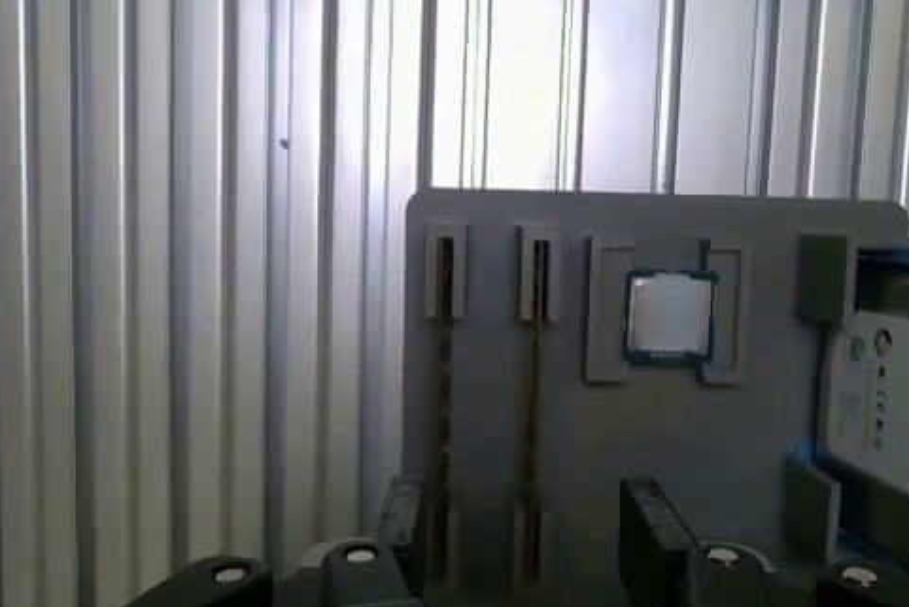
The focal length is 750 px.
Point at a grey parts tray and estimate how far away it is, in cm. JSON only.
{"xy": [533, 409], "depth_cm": 30.4}
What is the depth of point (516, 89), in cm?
30.2
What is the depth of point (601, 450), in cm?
30.9
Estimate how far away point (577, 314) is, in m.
0.30
